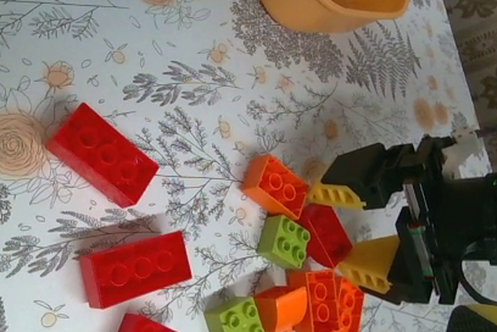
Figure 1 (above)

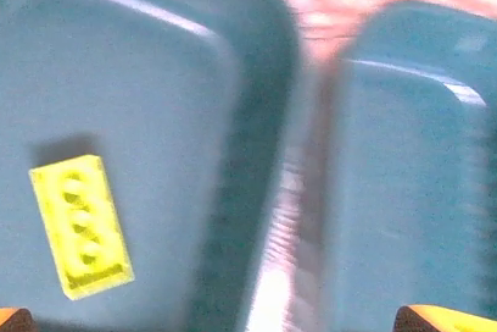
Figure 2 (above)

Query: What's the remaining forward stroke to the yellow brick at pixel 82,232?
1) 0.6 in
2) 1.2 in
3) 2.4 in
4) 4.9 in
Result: 4
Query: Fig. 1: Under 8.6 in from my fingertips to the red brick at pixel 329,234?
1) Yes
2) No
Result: 2
